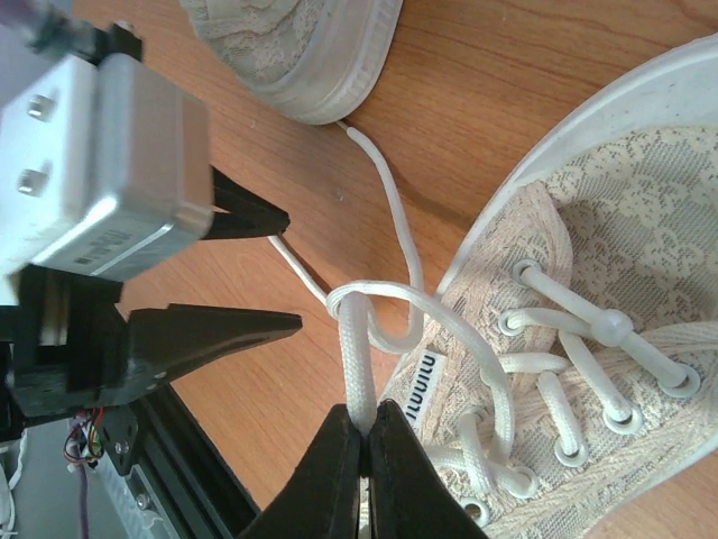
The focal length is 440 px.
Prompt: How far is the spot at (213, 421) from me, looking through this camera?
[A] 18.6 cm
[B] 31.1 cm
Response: [B]

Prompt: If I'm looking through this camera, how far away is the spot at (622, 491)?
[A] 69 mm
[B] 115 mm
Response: [B]

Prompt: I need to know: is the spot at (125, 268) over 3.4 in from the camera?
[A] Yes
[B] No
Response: [A]

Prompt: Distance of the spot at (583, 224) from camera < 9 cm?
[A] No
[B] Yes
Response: [A]

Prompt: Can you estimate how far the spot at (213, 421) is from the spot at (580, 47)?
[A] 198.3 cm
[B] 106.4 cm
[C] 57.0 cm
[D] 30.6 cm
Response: [D]

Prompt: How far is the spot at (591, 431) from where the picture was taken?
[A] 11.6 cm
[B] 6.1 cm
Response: [A]

